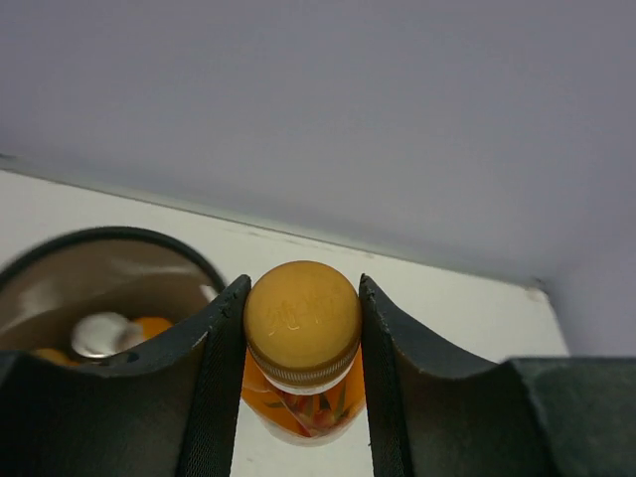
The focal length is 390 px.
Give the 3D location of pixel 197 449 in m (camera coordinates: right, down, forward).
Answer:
(-0.028, 0.046, 0.085)

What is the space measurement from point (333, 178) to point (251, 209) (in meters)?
0.167

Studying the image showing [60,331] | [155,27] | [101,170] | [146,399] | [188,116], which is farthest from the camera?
[101,170]

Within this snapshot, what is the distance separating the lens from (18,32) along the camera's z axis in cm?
47.7

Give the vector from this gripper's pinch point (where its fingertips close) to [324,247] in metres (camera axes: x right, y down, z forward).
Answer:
(0.008, -0.012, 0.596)

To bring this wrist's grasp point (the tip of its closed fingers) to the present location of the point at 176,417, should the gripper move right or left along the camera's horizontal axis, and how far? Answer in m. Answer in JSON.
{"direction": "left", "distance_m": 0.020}

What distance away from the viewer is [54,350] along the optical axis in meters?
0.360

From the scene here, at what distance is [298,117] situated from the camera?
0.573 metres

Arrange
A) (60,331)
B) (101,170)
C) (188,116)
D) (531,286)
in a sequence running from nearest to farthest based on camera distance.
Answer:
(60,331) < (188,116) < (101,170) < (531,286)

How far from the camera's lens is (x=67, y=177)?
64.2 cm

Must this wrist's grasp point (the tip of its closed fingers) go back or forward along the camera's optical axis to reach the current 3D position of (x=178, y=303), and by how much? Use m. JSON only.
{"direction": "forward", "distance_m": 0.238}

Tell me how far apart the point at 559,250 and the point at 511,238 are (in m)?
0.132

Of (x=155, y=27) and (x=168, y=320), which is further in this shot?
(x=155, y=27)

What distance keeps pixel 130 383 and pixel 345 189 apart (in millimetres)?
642

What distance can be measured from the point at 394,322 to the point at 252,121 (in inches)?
20.95

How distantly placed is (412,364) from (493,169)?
65.6cm

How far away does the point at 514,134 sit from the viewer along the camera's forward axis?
1.951 feet

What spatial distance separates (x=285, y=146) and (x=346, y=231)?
229 millimetres

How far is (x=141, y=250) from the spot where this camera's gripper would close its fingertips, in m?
0.262

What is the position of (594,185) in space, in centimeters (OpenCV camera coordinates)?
(48.0, -10.0, 68.0)

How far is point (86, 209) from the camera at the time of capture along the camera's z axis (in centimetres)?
61.9

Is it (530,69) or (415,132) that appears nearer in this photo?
(530,69)

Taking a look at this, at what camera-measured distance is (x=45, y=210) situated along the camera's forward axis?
59.4cm

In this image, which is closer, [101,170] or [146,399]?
[146,399]

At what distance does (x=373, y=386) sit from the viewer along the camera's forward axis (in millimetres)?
108

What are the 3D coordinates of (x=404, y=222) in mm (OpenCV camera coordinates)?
(157, -38, 757)

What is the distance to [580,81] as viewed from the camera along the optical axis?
527mm
